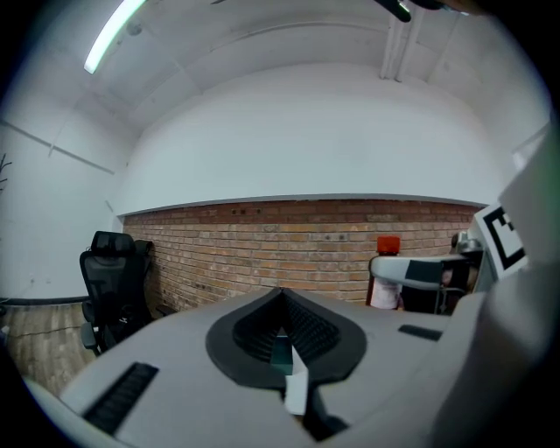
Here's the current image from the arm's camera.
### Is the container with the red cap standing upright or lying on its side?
It is standing upright.

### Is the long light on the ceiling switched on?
Yes, it's lit.

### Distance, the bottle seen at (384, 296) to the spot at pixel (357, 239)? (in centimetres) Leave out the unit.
72.0

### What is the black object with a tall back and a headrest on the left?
It is an office chair.

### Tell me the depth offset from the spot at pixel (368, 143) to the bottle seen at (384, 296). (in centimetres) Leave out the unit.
-53.9

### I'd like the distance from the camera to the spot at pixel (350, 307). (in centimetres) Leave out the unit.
7.2

